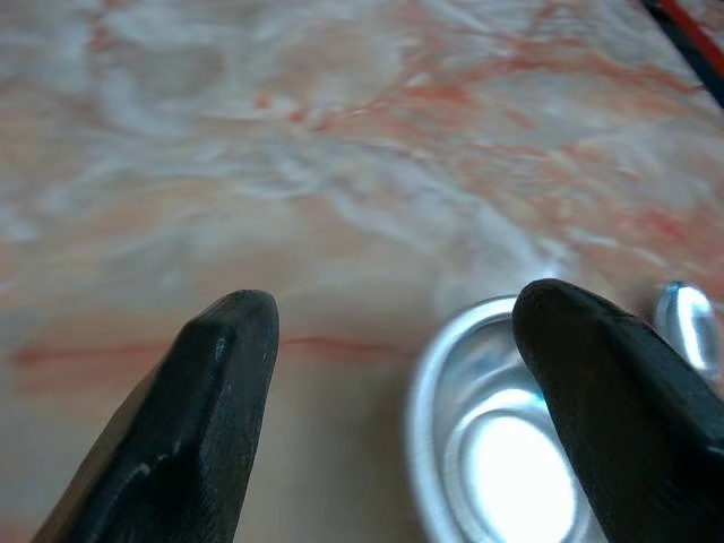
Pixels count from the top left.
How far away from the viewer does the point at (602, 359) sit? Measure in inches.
2.8 in
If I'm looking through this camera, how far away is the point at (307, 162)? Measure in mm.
262 mm
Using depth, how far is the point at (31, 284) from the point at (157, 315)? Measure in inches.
2.0 in
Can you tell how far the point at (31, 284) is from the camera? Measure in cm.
18.0 cm
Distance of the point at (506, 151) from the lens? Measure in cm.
32.5 cm
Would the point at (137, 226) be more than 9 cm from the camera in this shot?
Yep
